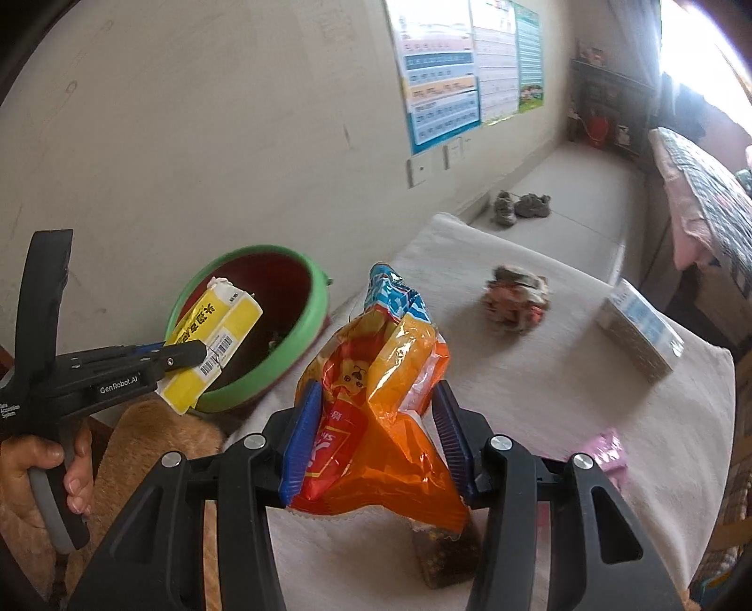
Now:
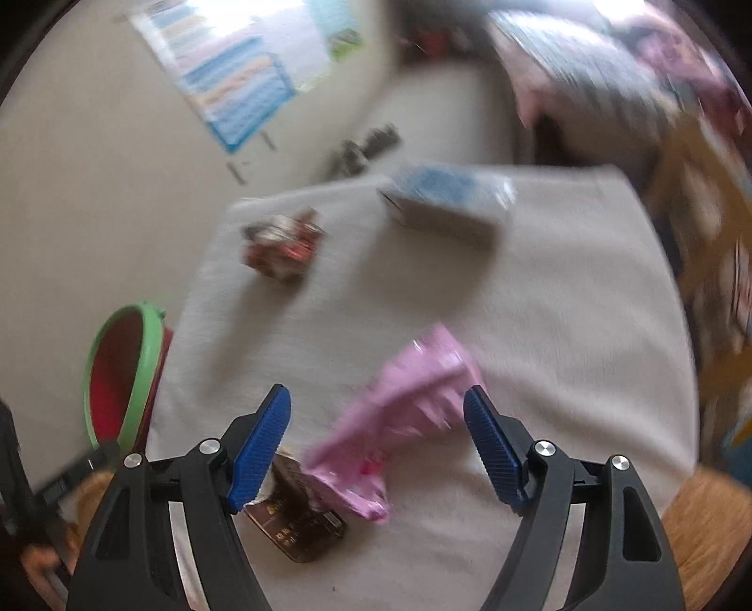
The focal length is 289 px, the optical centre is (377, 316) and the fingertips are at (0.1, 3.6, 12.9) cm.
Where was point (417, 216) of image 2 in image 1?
[620, 333]
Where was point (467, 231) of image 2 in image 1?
[647, 362]
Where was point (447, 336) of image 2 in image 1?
[616, 438]
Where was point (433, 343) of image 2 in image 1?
[610, 441]
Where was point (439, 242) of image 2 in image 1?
[623, 360]
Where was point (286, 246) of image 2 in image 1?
[537, 307]
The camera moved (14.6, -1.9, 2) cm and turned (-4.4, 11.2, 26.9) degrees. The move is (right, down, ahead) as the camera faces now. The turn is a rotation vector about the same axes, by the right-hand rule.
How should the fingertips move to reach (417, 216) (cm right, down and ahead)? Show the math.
Match in image 1: (620, 333)
Lens distortion: too large to triangulate
Depth by eye ≈ 23.9 cm
Right of the camera ≈ 3.5 cm
Down from the camera ≈ -8.7 cm
Offset = (right, down, depth) − fingertips = (3.5, -8.7, 23.9) − (0.1, 3.6, 12.9) = (3.4, -12.3, 11.0) cm
Between the fingers? no
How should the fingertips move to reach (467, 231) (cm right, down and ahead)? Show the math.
Match in image 1: (647, 362)
Lens distortion: too large to triangulate
Depth by eye ≈ 21.9 cm
Right of the camera ≈ 7.3 cm
Down from the camera ≈ -7.0 cm
Offset = (right, down, depth) − fingertips = (7.3, -7.0, 21.9) − (0.1, 3.6, 12.9) = (7.2, -10.6, 9.0) cm
Between the fingers? no
